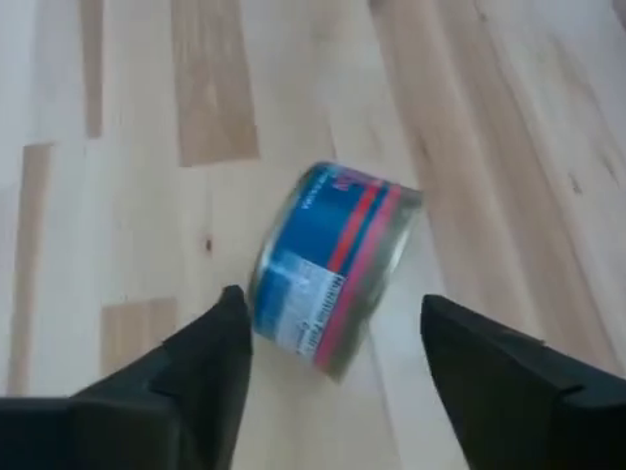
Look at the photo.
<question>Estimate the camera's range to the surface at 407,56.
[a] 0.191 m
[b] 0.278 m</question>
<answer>b</answer>
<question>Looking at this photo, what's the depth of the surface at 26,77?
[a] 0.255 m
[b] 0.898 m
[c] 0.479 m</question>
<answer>a</answer>
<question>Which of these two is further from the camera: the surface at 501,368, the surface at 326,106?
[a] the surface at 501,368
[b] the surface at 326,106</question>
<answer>b</answer>
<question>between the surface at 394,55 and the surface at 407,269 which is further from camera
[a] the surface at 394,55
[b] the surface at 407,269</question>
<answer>a</answer>
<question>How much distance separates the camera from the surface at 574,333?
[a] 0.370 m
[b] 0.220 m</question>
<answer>b</answer>
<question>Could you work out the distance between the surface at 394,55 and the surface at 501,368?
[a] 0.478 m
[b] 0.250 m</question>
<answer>b</answer>
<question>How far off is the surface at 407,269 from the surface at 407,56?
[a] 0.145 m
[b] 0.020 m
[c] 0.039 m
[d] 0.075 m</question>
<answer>a</answer>
